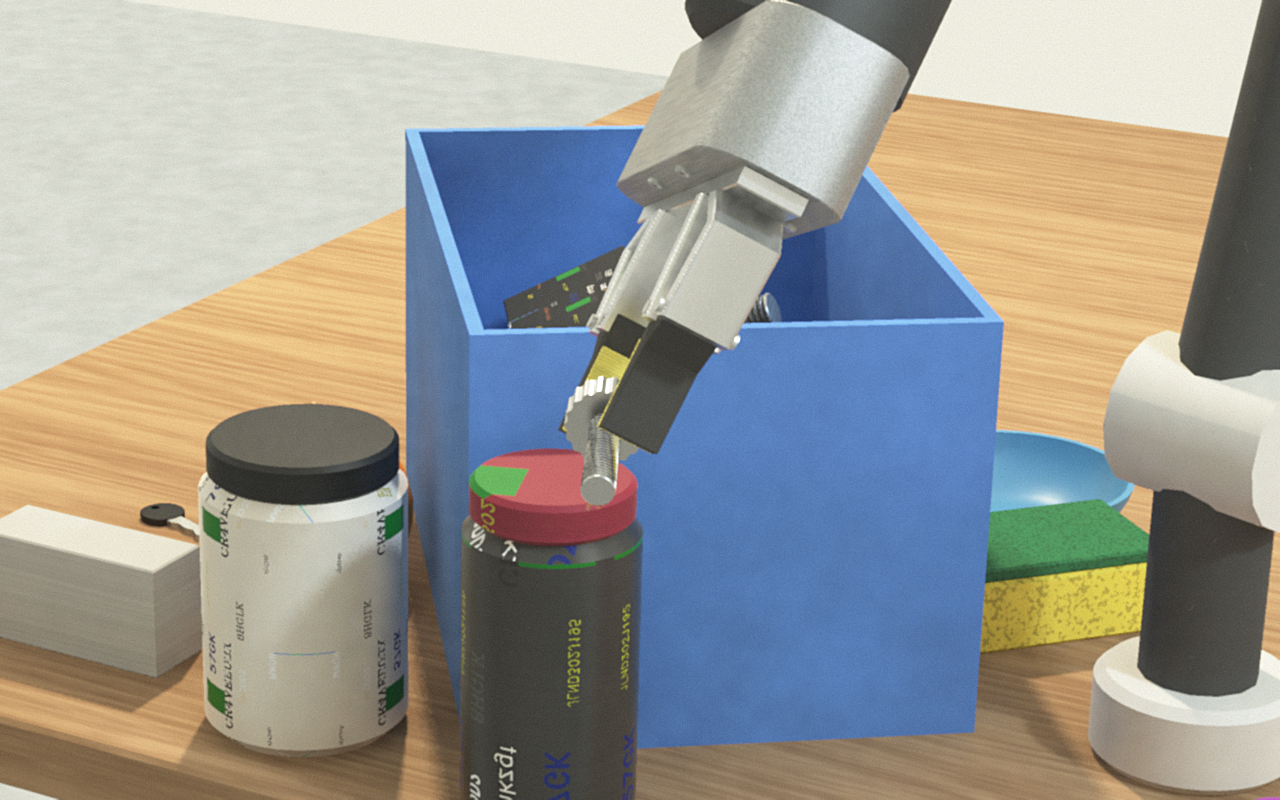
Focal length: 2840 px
* **the spot at pixel (799, 623) → the jar at (549, 633) length:** 142 millimeters
* **closer one (the sponge at (1062, 575), the jar at (549, 633)):** The jar
* **the spot at pixel (799, 623) depth value:** 1089 millimeters
* **camera depth of the key at (168, 518):** 1294 millimeters
* **the spot at pixel (357, 402) vs the block at (99, 591) farther:** The spot at pixel (357, 402)
